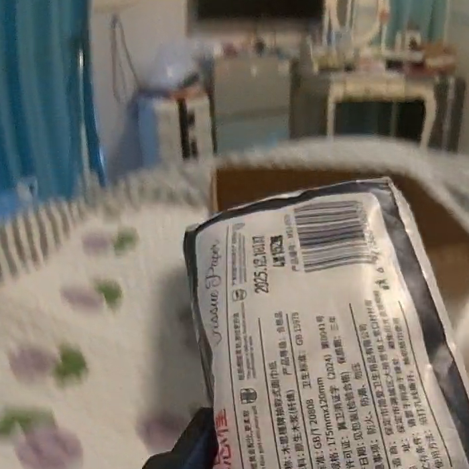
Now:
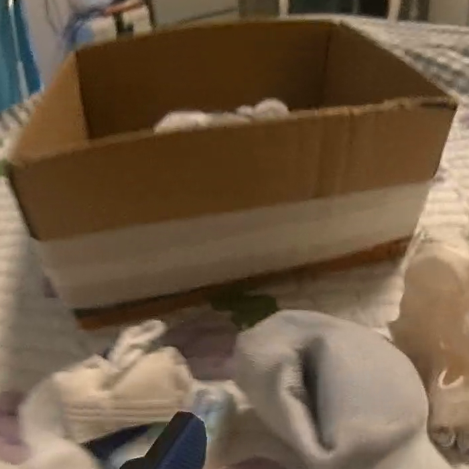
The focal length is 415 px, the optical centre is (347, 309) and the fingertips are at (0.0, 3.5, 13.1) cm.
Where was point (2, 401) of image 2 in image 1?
[153, 420]
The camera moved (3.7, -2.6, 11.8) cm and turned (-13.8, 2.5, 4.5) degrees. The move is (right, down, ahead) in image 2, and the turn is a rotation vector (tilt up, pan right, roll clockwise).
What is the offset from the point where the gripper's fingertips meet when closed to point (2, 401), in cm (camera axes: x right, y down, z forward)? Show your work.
Same point in image 1: (153, 420)
Lens distortion: too large to triangulate
Depth by eye ≈ 16.7 cm
Right of the camera ≈ -19.3 cm
Down from the camera ≈ 5.1 cm
From the fingertips = (right, down, depth) - fingertips = (-19.3, 5.1, 16.7) - (0.0, 3.5, 13.1) = (-19.3, 1.6, 3.6) cm
If I closed now, would that point be between the fingertips? no
